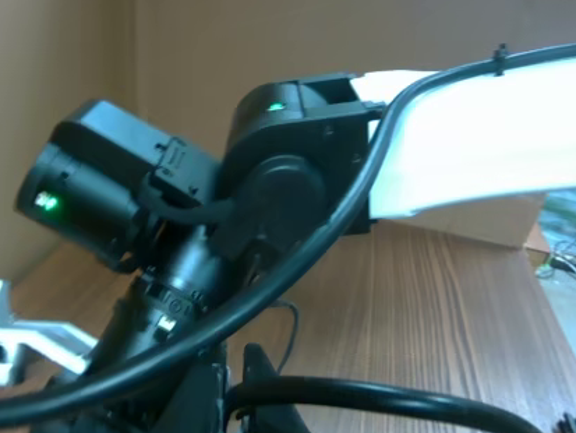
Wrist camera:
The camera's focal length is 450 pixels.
Operator: How far into the scene is the spot at [222, 235], counting from the camera?
Robot: approximately 201 mm
Operator: How far into the scene is the spot at [491, 351], counting from the camera?
Robot: approximately 660 mm
Operator: How far into the scene is the spot at [568, 246], counting from the camera?
Robot: approximately 2548 mm
